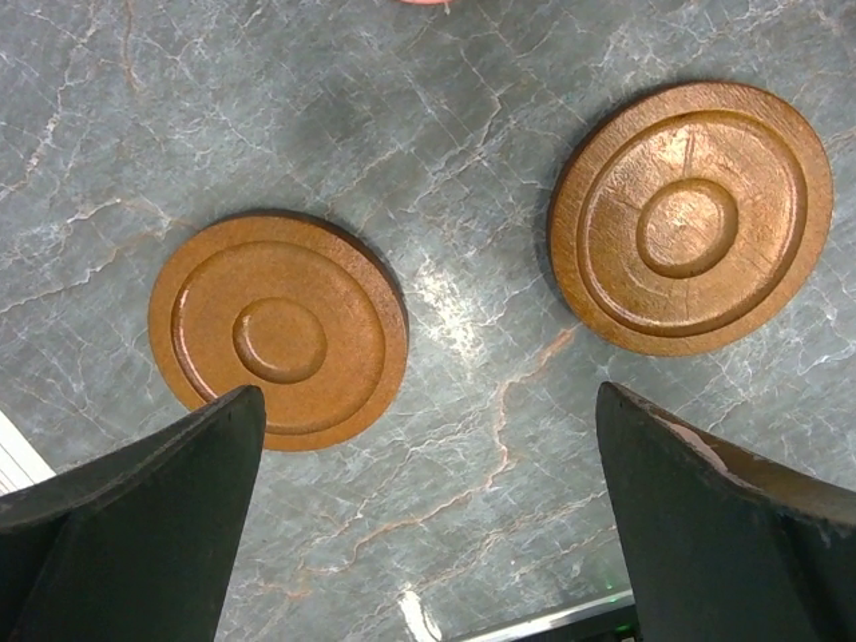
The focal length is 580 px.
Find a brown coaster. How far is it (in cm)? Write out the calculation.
Location: (690, 217)
Endpoints: (567, 301), (815, 135)
Span in pixels = √((815 - 567)² + (301 - 135)²) = 298 px
True span ≈ 10.8 cm
Depth = focal length · true span / span in pixels = 580 · 10.8 / 298 = 21.0 cm
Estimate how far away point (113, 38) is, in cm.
20.8
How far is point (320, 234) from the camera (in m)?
0.224
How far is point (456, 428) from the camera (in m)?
0.274
